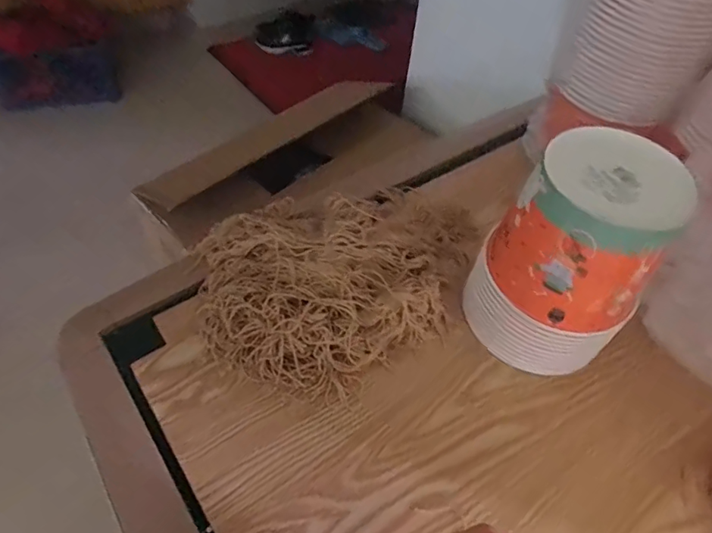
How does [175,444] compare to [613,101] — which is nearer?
[175,444]

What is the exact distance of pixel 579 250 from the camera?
42.2 centimetres

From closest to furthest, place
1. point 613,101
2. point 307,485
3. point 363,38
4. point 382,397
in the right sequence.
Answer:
point 307,485, point 382,397, point 613,101, point 363,38

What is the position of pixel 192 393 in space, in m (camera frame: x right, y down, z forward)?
(-0.171, 0.132, 0.527)

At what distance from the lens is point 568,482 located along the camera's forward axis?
48.4 centimetres

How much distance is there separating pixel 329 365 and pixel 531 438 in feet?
0.711

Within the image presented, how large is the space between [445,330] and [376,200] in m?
0.210

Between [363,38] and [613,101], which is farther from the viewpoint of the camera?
[363,38]

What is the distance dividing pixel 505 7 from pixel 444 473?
1.027 m

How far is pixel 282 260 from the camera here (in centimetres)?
57.2

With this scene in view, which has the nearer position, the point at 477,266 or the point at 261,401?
the point at 261,401

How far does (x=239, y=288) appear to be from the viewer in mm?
560

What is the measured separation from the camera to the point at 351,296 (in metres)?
0.542

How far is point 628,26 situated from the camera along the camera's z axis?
572mm

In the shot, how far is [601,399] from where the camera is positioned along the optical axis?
1.744 feet

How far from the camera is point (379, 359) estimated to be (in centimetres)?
54.5

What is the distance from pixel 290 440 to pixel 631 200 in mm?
381

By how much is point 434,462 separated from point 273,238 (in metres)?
0.294

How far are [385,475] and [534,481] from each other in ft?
0.468

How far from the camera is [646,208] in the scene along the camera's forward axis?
1.392 feet

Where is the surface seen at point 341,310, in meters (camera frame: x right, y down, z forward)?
(-0.016, 0.046, 0.538)

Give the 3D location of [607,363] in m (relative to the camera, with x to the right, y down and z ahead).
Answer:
(0.271, 0.104, 0.547)

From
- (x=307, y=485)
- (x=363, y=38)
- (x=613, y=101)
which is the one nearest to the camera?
(x=307, y=485)
